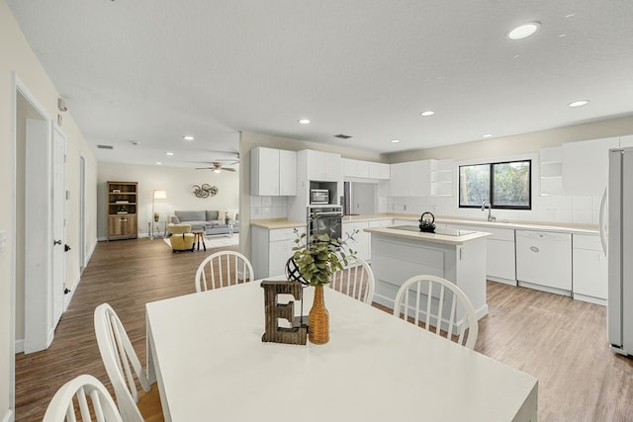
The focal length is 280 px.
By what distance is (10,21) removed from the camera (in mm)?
1643

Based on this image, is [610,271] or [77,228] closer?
[610,271]

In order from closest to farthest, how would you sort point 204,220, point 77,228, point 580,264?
point 580,264 < point 77,228 < point 204,220

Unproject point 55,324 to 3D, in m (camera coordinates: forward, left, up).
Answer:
(2.83, 2.65, -1.15)

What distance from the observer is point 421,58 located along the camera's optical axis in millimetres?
2117

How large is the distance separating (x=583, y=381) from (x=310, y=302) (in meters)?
2.11

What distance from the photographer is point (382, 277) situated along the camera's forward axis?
343 centimetres

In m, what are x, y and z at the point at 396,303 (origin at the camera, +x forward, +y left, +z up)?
(1.55, -0.44, -0.52)

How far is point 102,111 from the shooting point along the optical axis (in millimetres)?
3447

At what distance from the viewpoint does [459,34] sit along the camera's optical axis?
1.79 meters

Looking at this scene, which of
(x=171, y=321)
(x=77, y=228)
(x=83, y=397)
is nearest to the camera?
(x=83, y=397)

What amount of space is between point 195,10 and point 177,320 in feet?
5.58

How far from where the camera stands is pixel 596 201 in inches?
152

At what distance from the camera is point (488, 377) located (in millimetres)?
951

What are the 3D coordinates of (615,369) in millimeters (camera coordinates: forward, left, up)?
(2158, -2314, -1224)

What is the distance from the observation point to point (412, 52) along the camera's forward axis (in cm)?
203

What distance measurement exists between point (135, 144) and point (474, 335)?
6405 millimetres

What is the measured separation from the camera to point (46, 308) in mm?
2438

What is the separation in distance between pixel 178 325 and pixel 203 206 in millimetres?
9596

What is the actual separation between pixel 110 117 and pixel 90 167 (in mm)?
3432

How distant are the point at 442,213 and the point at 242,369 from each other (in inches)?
215

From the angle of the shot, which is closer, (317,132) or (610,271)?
(610,271)
